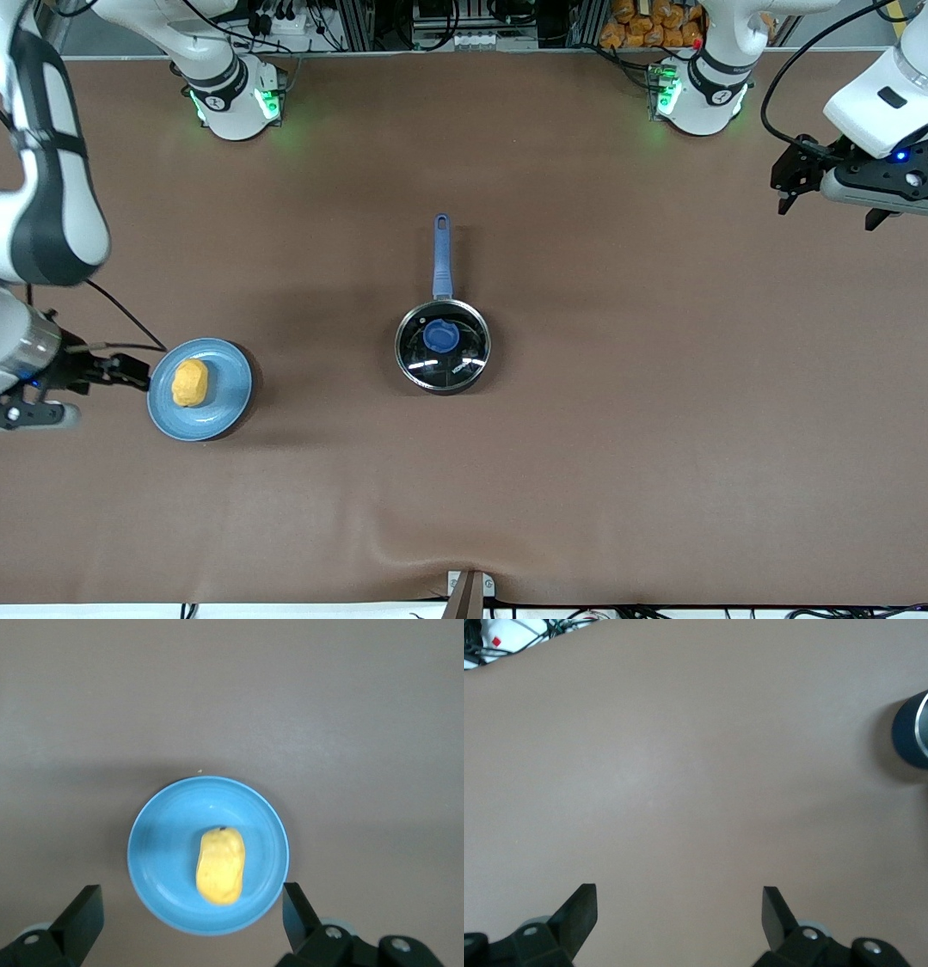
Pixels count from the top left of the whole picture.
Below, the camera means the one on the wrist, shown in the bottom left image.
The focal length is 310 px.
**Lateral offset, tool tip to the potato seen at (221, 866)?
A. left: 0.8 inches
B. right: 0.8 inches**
B. right: 0.8 inches

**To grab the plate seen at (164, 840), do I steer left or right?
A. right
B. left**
B. left

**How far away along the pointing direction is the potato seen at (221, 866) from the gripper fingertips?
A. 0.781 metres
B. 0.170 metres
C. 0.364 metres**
B. 0.170 metres

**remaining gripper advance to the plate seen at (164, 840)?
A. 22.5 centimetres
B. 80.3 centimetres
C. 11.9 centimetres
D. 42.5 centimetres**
A. 22.5 centimetres

